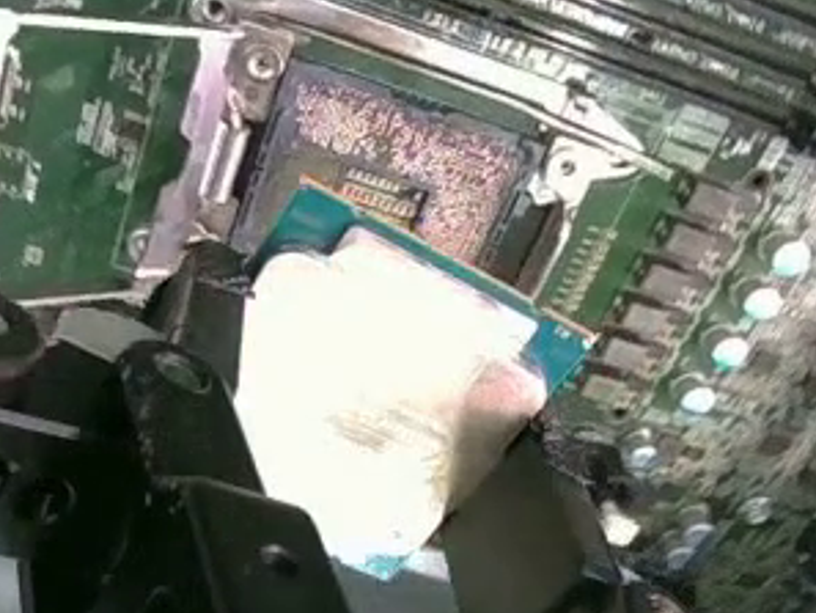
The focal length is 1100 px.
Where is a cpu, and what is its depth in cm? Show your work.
Location: (386, 386)
Edges: (246, 306), (491, 464)
Size in pixels = sqrt((491 - 246)**2 + (464 - 306)**2) = 292 px
Actual size ~ 4.0 cm
Depth = focal length * actual size / size in pixels = 1100 * 4.0 / 292 = 15.1 cm
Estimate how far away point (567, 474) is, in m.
0.141
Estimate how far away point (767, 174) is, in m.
0.242
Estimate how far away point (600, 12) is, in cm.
22.2
